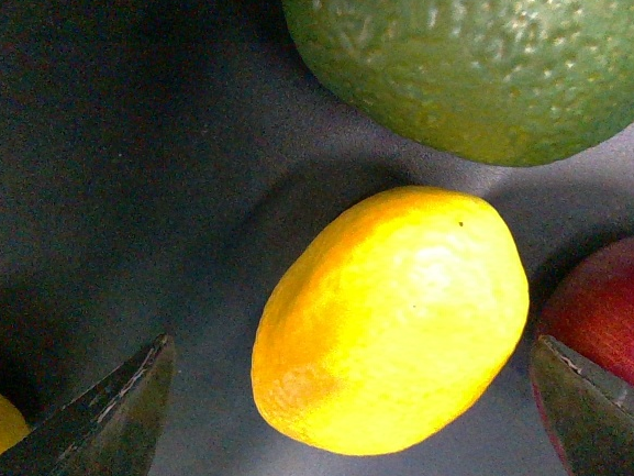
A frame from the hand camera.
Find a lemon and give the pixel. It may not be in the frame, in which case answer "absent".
(391, 320)

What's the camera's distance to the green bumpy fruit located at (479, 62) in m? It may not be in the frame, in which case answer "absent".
0.072

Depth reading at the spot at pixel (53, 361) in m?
0.160

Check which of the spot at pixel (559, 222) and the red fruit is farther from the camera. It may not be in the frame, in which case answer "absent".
spot at pixel (559, 222)

